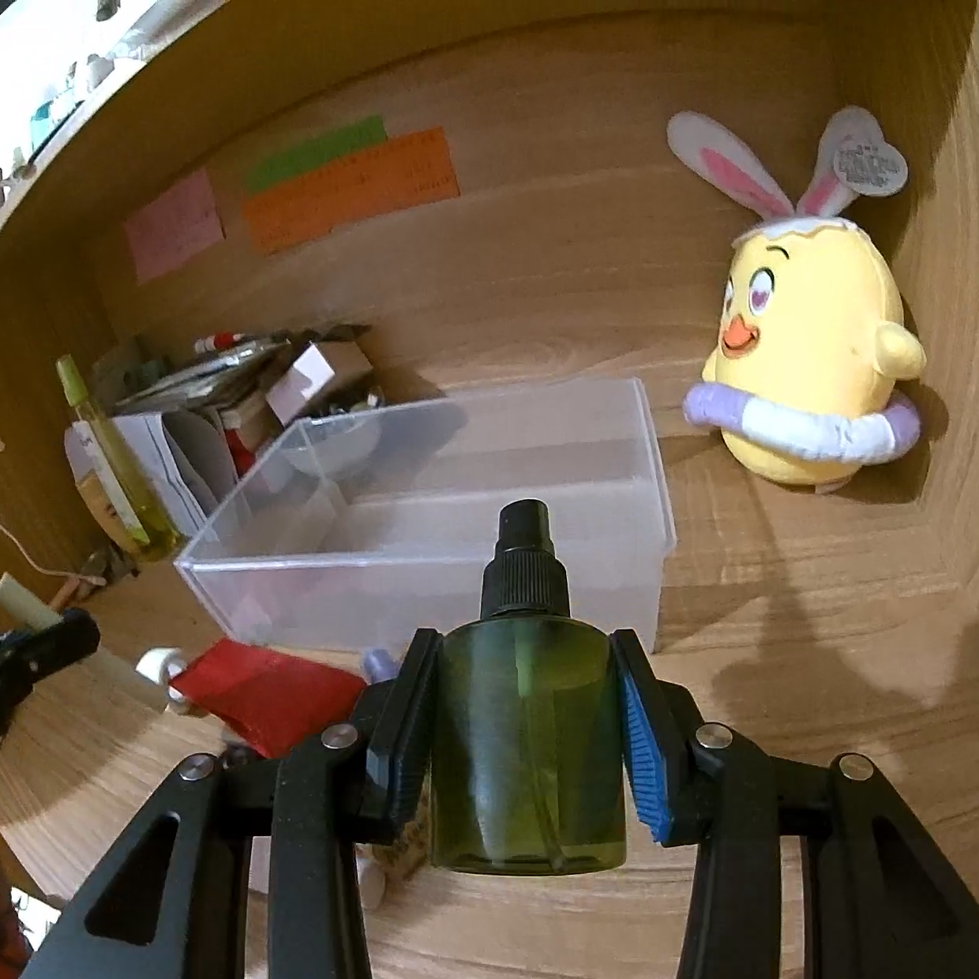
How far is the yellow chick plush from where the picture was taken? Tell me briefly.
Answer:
8.8in or so.
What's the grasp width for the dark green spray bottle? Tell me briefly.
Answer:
Probably around 1.5in.
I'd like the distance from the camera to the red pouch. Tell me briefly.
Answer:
Close to 8.1in.
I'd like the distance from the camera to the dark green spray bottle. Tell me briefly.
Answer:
Somewhere near 3.2in.
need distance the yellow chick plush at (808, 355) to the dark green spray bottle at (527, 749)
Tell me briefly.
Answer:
About 9.8in, straight-line.
